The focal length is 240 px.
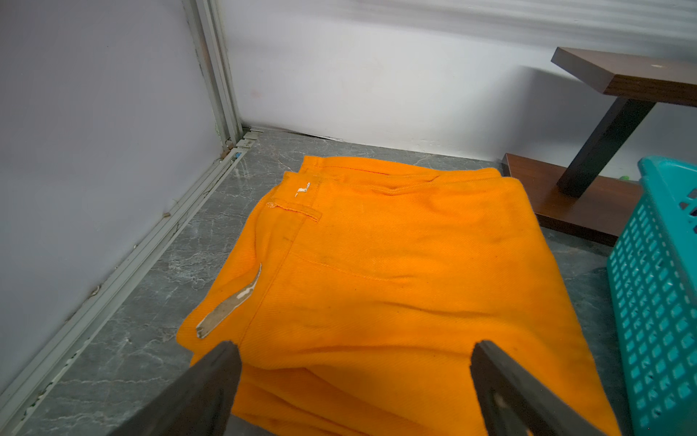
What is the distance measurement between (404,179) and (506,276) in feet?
0.46

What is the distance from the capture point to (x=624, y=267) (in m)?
0.22

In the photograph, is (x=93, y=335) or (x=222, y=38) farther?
(x=222, y=38)

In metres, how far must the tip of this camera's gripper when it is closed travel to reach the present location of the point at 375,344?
0.08

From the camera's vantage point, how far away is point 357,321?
17.0cm

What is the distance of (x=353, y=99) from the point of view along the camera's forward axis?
0.42 m

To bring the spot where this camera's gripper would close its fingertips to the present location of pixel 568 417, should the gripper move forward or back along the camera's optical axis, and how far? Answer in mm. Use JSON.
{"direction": "back", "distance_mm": 38}

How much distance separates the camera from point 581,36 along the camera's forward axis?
0.35m

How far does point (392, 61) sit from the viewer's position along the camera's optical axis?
0.38m

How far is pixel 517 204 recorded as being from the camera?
254mm

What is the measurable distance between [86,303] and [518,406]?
0.35m

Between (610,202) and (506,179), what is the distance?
0.652 ft

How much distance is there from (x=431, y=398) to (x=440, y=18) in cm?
42.7

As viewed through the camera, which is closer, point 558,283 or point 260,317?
point 260,317

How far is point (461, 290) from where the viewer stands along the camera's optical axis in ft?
0.66

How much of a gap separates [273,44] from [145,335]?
38.3 cm

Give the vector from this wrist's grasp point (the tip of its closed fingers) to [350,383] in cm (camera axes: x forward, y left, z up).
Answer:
(5.6, -0.1, -4.7)

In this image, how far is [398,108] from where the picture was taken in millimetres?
420

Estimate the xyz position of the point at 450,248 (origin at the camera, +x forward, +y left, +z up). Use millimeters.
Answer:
(232, -96, -30)

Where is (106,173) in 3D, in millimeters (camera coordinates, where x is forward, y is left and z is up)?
(255, 255, 41)

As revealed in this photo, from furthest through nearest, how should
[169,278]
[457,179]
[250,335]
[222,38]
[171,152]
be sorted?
[222,38]
[171,152]
[457,179]
[169,278]
[250,335]

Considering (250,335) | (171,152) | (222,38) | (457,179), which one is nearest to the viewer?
(250,335)

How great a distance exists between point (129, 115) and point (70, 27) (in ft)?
0.26

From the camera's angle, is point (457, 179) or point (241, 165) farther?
point (241, 165)

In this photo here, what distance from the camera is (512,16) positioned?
0.34 meters

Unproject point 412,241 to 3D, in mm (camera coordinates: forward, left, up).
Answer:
(236, -62, -24)

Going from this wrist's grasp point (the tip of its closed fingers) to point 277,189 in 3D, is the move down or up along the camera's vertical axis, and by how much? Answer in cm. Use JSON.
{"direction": "up", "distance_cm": 7.9}
